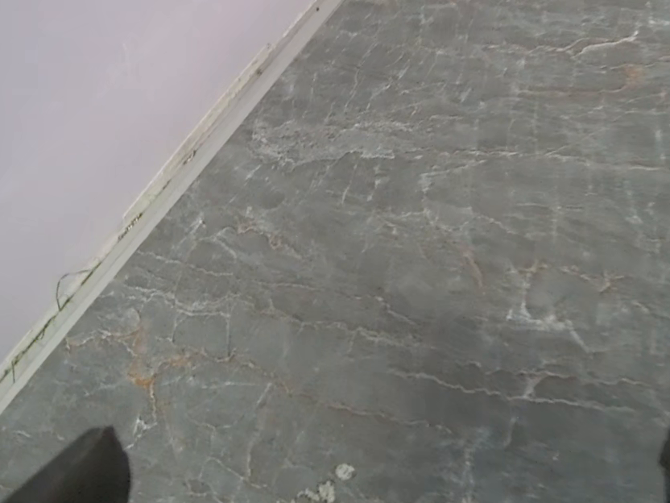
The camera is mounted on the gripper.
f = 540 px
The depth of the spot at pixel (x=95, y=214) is 36.1 centimeters.
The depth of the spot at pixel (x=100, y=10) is 32.1 centimeters.
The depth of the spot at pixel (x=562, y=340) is 23.2 centimeters.
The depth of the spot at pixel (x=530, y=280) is 25.0 centimeters.
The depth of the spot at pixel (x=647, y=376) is 21.7 centimeters.
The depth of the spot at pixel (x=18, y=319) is 34.6 centimeters.
